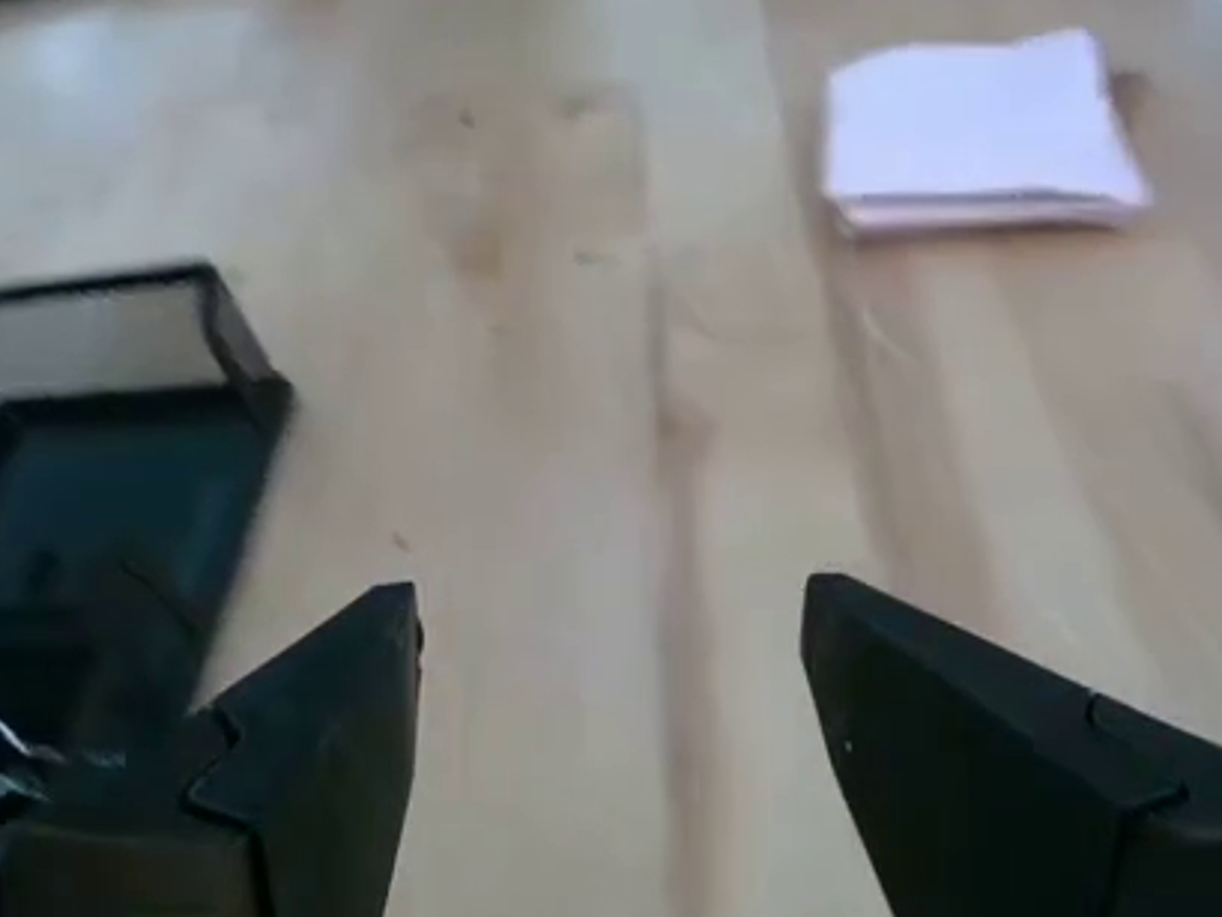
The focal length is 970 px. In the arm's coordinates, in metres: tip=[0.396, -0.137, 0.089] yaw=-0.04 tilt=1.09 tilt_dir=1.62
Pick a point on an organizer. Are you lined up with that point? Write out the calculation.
Organizer: pixel (31, 539)
Spot straight below the gripper: (658, 876)
Offset right in the image ≈ -0.166 m
Offset up in the image ≈ 0.100 m
Image right, in the arm's axes = (cos(yaw), sin(yaw)) = (cos(-0.04), sin(-0.04)) = (0.999, -0.040)
Image up, in the arm's axes = (-sin(yaw), cos(yaw)) = (0.040, 0.999)
Move = offset right × image right + offset up × image up = -0.166 × (0.999, -0.040) + 0.100 × (0.040, 0.999) = (-0.162, 0.107) m
New position = tip + move = (0.396, -0.137) + (-0.162, 0.107) = (0.234, -0.030) m
Length of the move = √((-0.162)² + 0.107²) = 0.194 m
Lined up (within 0.02 m)? 0.194 ≥ 0.02, so no
